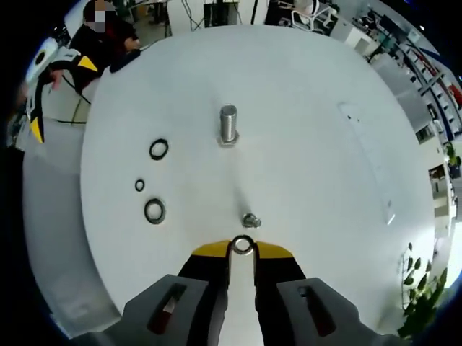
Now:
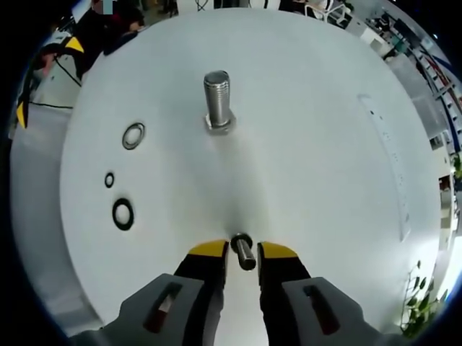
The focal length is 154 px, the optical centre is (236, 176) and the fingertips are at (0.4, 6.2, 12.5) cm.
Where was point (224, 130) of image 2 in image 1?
[232, 144]
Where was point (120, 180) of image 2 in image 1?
[149, 185]
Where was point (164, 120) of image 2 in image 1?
[183, 136]
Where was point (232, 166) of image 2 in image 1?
[239, 171]
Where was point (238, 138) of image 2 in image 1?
[242, 149]
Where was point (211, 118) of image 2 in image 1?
[222, 136]
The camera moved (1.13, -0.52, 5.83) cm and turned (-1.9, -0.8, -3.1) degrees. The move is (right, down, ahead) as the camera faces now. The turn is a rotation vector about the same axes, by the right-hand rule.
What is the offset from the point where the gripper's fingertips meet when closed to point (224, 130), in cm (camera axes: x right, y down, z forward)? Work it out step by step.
Same point in image 1: (232, 144)
Lens distortion: small
Without the rotation = (232, 144) rotated by (1.9, 0.8, 3.1) degrees = (236, 139)
Shift in x = 236 - 224 = 12 px
Pixels from centre = 236 - 236 = 0 px
Depth = (focal length * move right - pixels from centre * move ahead) / shift = (154 * 1.13 - 0 * 5.83) / 12 = (174.02 - 0) / 12 = 174.02 / 12 = 14.5 cm
Right of the camera: about -1.1 cm
Down from the camera: about -4.5 cm
From the fingertips = (right, down, depth) - fingertips = (-1.1, -4.5, 14.5) - (0.4, 6.2, 12.5) = (-1.5, -10.7, 2.0) cm
Is that point where the fingertips would close? no
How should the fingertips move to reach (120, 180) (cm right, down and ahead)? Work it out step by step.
Same point in image 1: (149, 185)
Lens distortion: too large to triangulate
Estimated depth: about 13.8 cm
Right of the camera: about -13.1 cm
Down from the camera: about 0.5 cm
From the fingertips = (right, down, depth) - fingertips = (-13.1, 0.5, 13.8) - (0.4, 6.2, 12.5) = (-13.5, -5.7, 1.3) cm
Is that point where the fingertips would close? no
